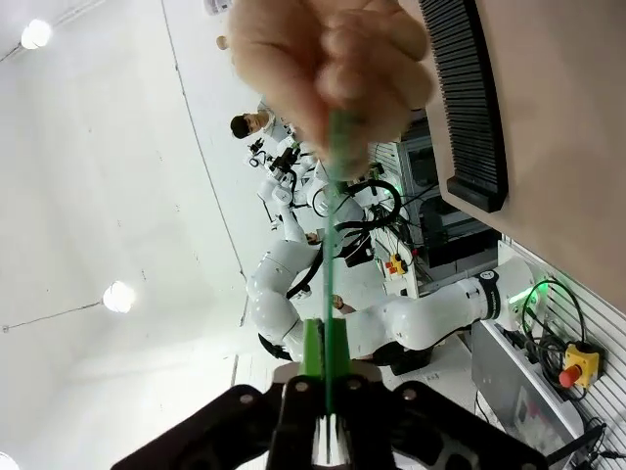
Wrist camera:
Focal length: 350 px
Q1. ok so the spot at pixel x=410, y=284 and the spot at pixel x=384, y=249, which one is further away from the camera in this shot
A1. the spot at pixel x=384, y=249

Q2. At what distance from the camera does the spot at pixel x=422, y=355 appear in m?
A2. 3.24 metres

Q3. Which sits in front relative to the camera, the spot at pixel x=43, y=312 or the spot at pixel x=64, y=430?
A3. the spot at pixel x=64, y=430

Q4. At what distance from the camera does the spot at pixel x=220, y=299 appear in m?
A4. 5.86 metres

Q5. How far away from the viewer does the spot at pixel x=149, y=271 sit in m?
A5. 5.48 metres

